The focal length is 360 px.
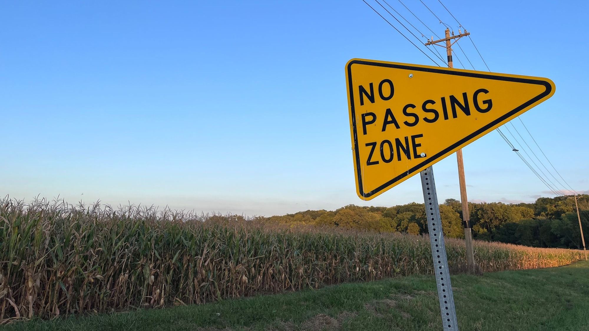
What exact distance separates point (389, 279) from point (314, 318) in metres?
7.10

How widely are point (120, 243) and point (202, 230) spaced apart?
2.33m

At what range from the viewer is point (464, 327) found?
6.87 meters

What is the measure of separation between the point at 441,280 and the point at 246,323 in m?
4.73

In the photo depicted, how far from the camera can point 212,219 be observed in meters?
10.4

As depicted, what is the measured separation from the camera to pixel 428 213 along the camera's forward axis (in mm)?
2047

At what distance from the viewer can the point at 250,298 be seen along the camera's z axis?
25.8 ft

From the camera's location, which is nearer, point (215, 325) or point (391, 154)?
point (391, 154)

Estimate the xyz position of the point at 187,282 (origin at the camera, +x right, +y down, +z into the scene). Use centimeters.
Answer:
(-243, 266, 814)

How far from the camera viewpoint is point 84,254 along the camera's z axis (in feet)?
21.1

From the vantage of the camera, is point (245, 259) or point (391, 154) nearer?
point (391, 154)

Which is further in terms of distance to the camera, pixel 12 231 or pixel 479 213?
pixel 479 213

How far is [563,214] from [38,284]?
82501mm

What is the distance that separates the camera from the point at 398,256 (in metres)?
16.4

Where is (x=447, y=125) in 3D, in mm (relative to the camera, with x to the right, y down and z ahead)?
(855, -223, 2010)

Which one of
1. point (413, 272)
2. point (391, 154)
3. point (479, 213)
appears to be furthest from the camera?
point (479, 213)

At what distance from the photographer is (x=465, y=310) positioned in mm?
8539

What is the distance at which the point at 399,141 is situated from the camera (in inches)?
81.8

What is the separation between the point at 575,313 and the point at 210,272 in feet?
30.4

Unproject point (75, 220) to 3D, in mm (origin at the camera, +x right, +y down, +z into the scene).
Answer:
(-4176, 1057, 6879)

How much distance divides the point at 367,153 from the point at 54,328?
500 centimetres

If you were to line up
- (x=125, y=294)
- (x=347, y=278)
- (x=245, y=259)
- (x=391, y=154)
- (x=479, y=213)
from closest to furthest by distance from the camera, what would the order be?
(x=391, y=154)
(x=125, y=294)
(x=245, y=259)
(x=347, y=278)
(x=479, y=213)

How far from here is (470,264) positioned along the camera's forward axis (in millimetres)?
17422
